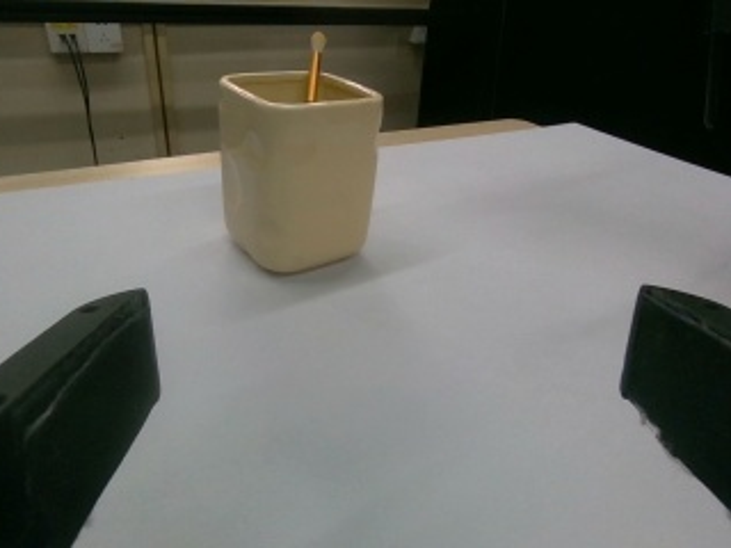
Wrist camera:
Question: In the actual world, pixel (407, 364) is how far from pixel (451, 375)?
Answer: roughly 23 millimetres

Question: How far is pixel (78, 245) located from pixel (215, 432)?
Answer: roughly 195 millimetres

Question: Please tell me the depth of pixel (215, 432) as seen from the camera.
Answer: roughly 214 millimetres

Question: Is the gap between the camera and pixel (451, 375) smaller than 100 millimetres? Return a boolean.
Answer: false

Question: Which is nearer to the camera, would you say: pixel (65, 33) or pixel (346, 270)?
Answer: pixel (346, 270)

